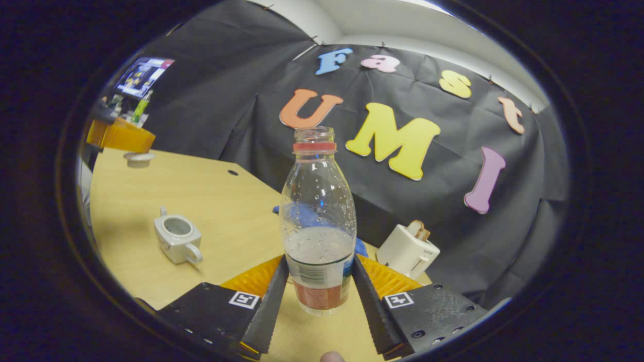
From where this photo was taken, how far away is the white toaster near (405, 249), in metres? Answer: 0.383 m
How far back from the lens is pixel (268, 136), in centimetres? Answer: 89.3 cm
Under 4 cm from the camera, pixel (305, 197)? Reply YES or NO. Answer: NO
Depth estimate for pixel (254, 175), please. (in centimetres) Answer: 90.3 cm
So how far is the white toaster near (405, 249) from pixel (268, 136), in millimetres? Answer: 904 mm
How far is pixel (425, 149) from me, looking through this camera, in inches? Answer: 23.1 in
